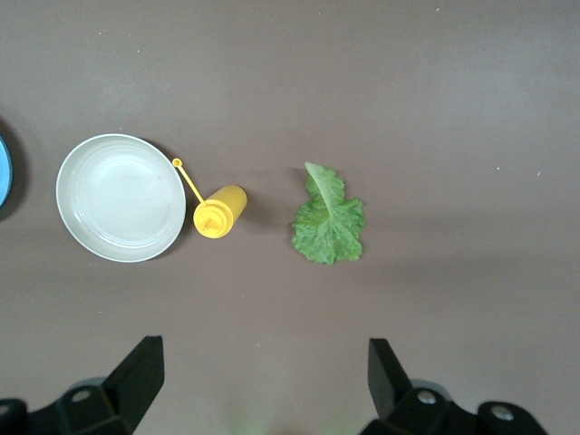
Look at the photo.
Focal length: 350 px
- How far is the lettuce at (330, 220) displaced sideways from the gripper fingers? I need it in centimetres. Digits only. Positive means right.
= +7.2
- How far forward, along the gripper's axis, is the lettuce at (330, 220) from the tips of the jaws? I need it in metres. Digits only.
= 0.375
